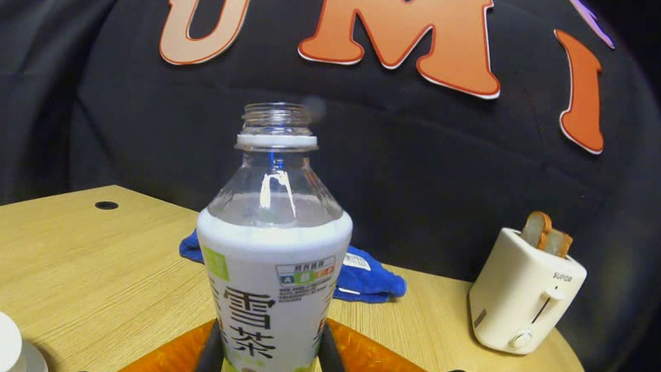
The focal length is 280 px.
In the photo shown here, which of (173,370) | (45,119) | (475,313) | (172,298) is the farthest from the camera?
(45,119)

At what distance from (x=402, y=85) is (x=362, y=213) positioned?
10.09 inches

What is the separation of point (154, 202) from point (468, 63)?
72.3 cm

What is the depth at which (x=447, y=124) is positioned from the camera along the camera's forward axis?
41.3 centimetres

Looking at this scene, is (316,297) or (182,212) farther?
(182,212)

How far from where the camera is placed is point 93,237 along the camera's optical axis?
0.30 meters

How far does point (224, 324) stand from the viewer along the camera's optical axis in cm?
8.6

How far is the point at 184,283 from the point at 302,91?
0.40 meters

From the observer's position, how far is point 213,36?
473 millimetres

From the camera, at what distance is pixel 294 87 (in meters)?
0.46

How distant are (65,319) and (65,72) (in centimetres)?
87.7

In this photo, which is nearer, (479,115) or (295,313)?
(295,313)

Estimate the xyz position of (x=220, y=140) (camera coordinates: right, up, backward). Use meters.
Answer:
(-0.213, 0.107, -0.503)

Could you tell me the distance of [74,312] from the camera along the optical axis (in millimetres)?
147

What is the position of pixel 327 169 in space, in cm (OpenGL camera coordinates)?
(-0.4, 3.1, -46.5)

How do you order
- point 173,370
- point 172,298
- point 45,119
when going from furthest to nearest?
1. point 45,119
2. point 172,298
3. point 173,370

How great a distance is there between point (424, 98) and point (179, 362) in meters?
0.47

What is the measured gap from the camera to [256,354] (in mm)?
84

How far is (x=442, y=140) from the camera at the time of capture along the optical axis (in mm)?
419

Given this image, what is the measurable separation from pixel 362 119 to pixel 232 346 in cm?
41.7

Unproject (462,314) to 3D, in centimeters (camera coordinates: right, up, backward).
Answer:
(22.0, -21.4, -34.8)

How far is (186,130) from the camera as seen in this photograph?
0.51 m
